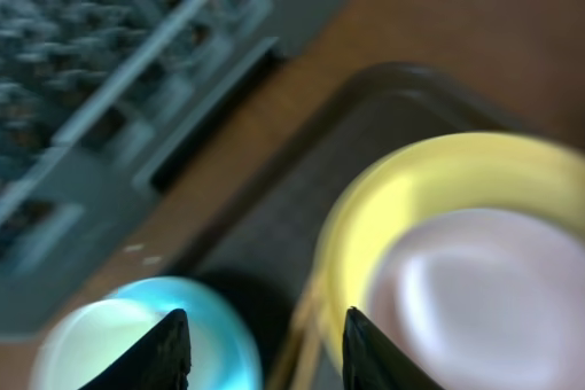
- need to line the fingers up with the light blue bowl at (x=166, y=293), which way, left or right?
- left
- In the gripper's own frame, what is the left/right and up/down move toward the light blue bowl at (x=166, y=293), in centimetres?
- left 5.7 cm, down 6.8 cm
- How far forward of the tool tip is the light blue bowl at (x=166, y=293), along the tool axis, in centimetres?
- around 10.7 cm
